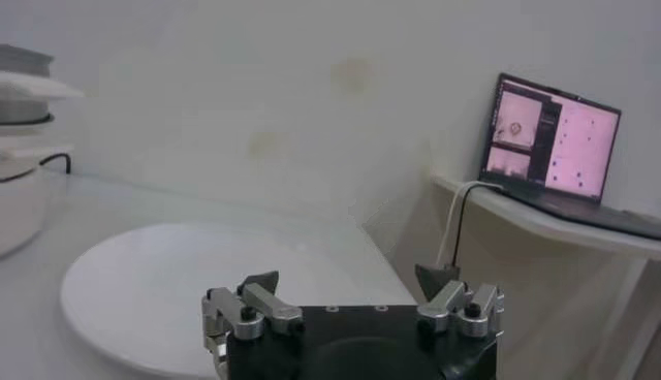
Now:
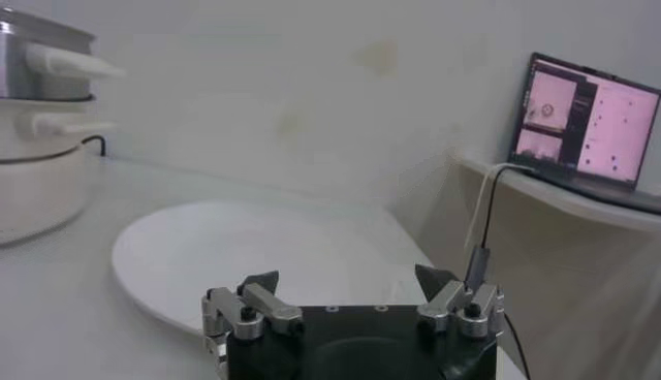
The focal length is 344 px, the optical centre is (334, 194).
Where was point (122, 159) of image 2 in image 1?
[88, 177]
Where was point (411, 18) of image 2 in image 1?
[382, 39]
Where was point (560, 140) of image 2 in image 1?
[528, 158]
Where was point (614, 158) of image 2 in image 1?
[579, 174]
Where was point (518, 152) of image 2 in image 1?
[489, 169]
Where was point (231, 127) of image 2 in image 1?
[203, 145]
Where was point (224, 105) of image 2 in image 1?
[196, 123]
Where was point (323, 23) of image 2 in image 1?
[296, 43]
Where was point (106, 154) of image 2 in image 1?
[72, 171]
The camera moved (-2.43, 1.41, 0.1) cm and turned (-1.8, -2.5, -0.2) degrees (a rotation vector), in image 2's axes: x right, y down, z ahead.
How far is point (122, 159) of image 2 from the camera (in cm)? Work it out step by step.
Same point in image 1: (88, 177)
Lens distortion: small
Corrected for the turn = (88, 177) rotated by (1.8, 2.5, 0.2) degrees = (110, 166)
Parallax in x = 110 - 122 = -12 px
Pixels from centre = 110 - 334 = -224 px
Depth = (focal length * move right - pixels from centre * move ahead) / parallax = (344 * (-2.43) - (-224) * 0.1) / (-12) = (-835.92 - (-22.4)) / (-12) = -813.52 / (-12) = 67.8 cm
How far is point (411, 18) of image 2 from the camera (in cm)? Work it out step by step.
Same point in image 1: (382, 39)
Lens distortion: small
Corrected for the turn = (382, 39) rotated by (1.8, 2.5, 0.2) degrees = (399, 25)
Parallax in x = 399 - 411 = -12 px
Pixels from centre = 399 - 334 = 65 px
Depth = (focal length * move right - pixels from centre * move ahead) / parallax = (344 * (-2.43) - 65 * 0.1) / (-12) = (-835.92 - 6.5) / (-12) = -842.42 / (-12) = 70.2 cm
